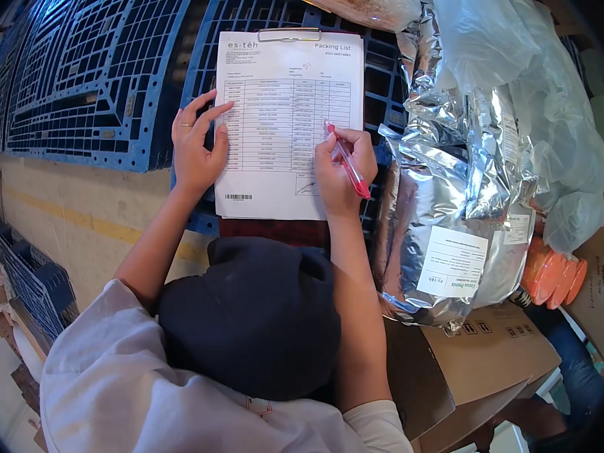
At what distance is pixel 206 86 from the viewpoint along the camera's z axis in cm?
29.2

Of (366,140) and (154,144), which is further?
(154,144)

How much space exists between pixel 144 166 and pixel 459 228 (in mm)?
491

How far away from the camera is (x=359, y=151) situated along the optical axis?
0.867 ft

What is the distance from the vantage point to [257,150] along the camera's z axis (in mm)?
320

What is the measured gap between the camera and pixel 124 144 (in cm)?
32.2

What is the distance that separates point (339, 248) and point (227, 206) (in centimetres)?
18.0

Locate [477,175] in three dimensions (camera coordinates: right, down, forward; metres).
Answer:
(0.209, -0.060, 0.213)

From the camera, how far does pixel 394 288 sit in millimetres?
289

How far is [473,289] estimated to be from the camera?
241 millimetres

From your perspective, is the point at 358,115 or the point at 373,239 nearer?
the point at 358,115

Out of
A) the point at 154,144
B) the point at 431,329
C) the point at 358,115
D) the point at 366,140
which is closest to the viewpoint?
the point at 366,140

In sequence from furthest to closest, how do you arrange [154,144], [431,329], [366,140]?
[431,329] → [154,144] → [366,140]

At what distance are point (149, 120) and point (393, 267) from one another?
454 mm

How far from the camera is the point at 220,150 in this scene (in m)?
0.296

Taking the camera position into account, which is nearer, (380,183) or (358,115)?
(358,115)

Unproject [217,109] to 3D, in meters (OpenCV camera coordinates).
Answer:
(-0.112, -0.160, 0.272)

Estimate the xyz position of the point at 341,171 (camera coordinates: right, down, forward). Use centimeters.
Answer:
(4.9, -6.7, 27.8)

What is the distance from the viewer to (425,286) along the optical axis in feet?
0.811

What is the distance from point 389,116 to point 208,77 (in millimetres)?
287

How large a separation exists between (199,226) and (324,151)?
0.239 metres

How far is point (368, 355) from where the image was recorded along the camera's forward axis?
10.73 inches

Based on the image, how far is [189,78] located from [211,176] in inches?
6.94
